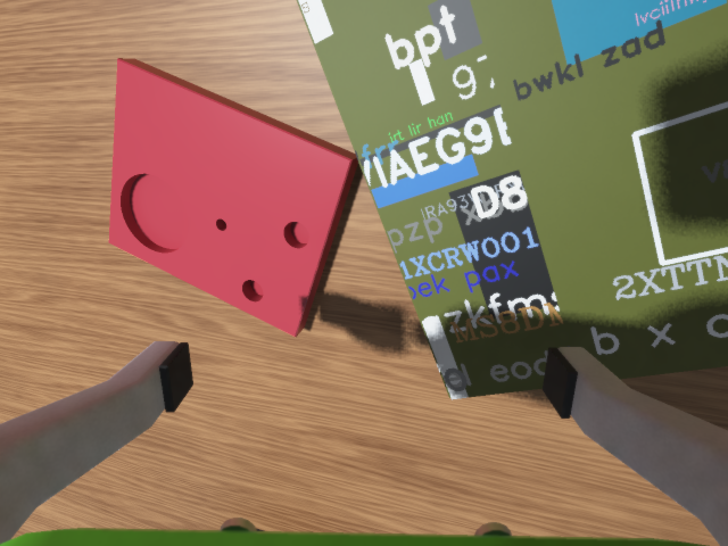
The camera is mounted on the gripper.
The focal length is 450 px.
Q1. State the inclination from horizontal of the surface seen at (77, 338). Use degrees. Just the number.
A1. 0

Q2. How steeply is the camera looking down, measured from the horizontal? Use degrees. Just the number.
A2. 60

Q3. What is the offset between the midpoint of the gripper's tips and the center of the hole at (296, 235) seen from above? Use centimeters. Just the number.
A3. 5

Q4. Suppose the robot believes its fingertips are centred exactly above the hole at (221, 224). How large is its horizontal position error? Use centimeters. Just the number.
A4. 8

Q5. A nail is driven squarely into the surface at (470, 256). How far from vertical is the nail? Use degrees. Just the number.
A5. 0

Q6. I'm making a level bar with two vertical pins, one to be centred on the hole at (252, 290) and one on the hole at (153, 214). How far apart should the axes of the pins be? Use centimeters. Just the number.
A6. 5

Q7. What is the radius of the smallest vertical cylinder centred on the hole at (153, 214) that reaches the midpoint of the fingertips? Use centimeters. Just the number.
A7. 11

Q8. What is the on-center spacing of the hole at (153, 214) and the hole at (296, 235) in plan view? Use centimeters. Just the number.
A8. 6

